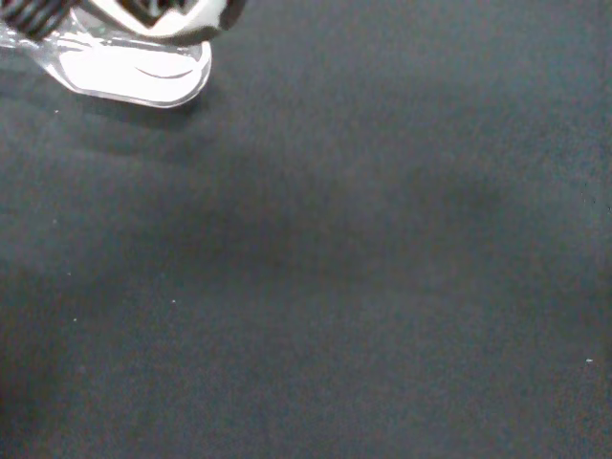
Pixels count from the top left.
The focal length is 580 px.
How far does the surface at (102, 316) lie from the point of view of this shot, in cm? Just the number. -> 17.0
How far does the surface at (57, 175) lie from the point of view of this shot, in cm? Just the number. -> 19.6
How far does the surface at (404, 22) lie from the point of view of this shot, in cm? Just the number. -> 23.4
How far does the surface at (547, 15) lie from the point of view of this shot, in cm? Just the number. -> 23.6
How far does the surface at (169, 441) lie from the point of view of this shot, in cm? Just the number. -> 15.2
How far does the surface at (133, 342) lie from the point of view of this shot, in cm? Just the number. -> 16.6
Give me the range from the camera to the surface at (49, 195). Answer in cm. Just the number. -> 19.1
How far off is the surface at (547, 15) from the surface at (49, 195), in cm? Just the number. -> 20.0
